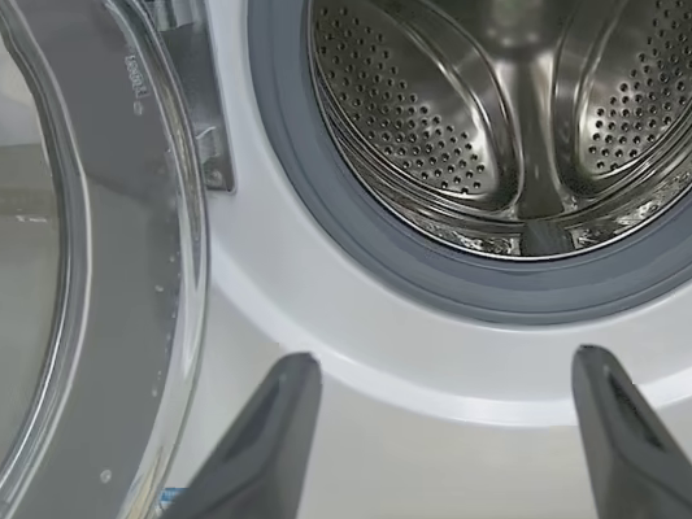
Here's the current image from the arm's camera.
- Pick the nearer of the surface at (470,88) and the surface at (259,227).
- The surface at (259,227).
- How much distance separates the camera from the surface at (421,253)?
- 40.4cm.
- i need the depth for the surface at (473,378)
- 44.6cm.
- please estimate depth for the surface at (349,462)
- 48.1cm.
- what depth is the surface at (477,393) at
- 45.0cm.
